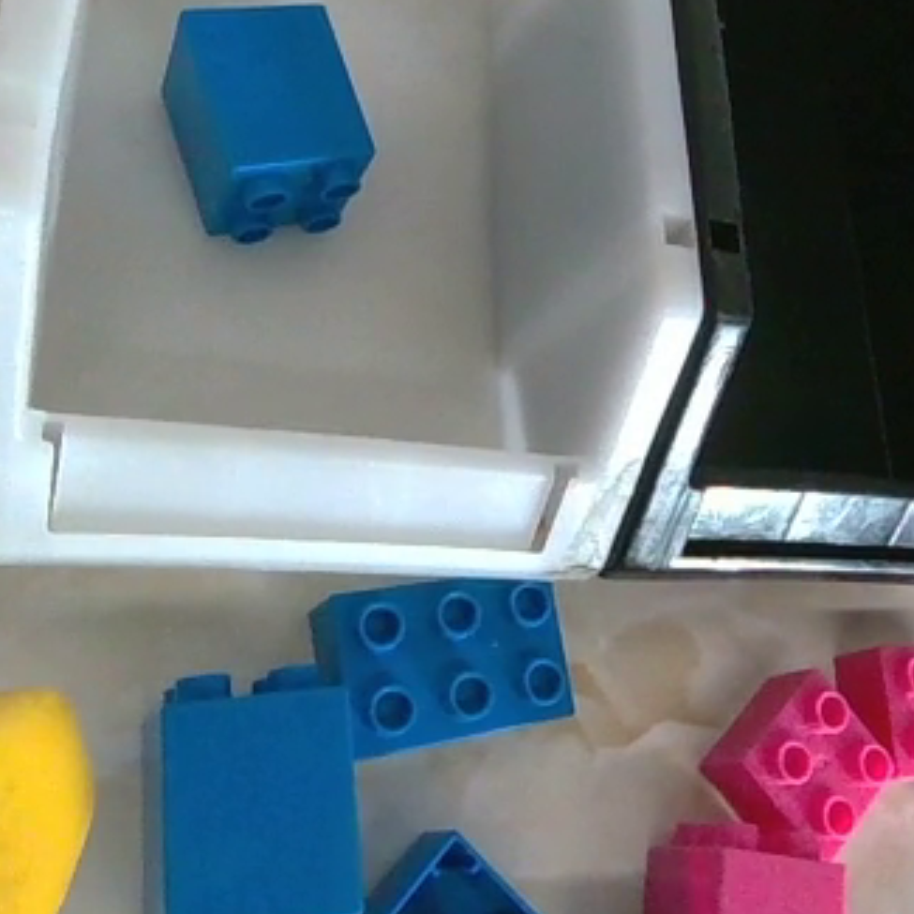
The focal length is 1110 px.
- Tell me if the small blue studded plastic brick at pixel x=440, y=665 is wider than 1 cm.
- Yep.
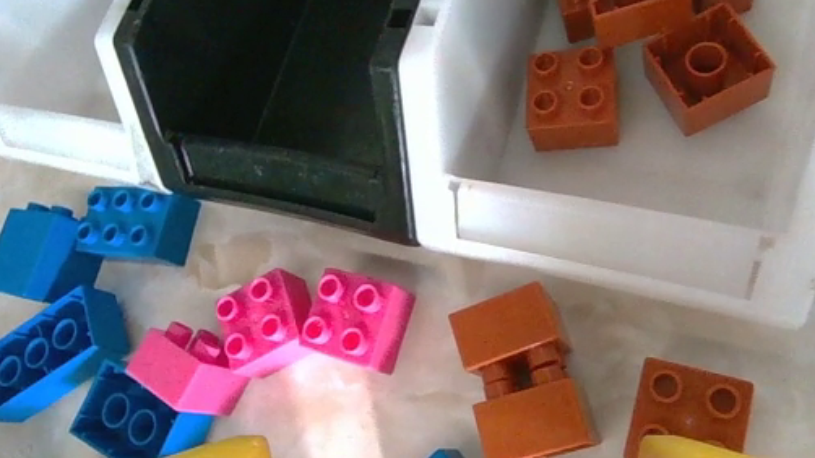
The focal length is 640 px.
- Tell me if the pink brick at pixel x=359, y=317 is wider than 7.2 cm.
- Nope.
